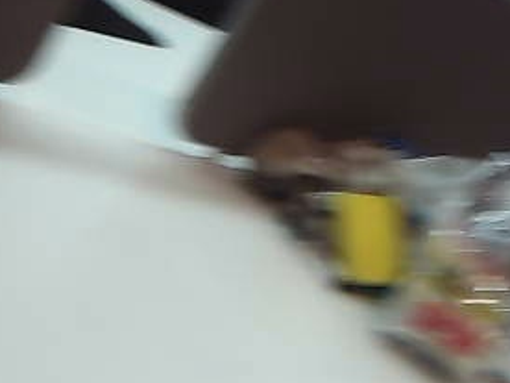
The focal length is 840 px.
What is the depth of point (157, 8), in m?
1.666
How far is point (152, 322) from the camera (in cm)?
62.8
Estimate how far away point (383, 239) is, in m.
0.939
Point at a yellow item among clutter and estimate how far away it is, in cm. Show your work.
Position in the image: (368, 232)
Edge pixels: (366, 195), (366, 285)
Size in the image = 285 - 195 = 90 px
True size ≈ 10.3 cm
Distance = focal length × true size / size in the image = 840 × 10.3 / 90 = 96.1 cm
